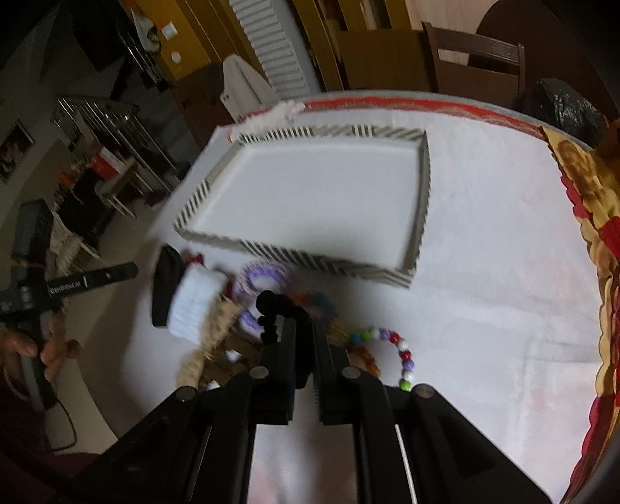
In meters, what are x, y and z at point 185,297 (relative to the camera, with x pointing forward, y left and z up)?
(0.219, 0.115, -0.032)

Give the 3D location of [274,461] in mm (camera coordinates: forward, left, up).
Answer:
(161, 23, -179)

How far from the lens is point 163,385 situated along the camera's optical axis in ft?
0.773

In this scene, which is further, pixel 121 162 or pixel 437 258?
pixel 121 162

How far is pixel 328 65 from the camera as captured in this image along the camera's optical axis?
0.746m

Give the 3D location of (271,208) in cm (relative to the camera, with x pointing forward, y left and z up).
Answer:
(31.4, 3.9, 7.7)

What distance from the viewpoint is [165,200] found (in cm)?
206.9

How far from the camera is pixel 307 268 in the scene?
0.819 ft

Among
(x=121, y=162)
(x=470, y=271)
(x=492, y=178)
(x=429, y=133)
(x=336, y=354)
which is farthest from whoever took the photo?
(x=121, y=162)

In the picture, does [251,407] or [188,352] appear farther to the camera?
[188,352]

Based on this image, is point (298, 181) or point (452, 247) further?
point (298, 181)

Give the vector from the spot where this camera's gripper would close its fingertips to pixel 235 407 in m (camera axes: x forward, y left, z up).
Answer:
(-0.072, 0.019, -0.004)

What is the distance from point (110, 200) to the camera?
2075mm

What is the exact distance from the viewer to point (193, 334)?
21.8 cm

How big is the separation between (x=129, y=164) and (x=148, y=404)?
8.529 feet

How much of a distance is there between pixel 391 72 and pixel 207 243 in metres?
0.904

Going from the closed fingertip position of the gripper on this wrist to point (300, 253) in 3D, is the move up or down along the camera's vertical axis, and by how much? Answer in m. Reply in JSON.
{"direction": "up", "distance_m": 0.047}

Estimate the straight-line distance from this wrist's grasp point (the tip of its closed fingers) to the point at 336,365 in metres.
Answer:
0.050

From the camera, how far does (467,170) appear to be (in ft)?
0.814

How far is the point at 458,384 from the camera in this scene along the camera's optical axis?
14.8 cm

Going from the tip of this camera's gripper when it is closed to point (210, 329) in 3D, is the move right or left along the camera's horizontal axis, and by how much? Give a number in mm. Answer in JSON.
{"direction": "left", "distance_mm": 83}

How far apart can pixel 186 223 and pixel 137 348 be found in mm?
209

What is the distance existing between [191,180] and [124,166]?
2.378 m

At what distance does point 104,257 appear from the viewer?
2094 mm

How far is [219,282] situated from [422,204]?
0.753 feet

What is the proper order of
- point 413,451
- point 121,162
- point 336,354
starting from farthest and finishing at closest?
1. point 121,162
2. point 336,354
3. point 413,451
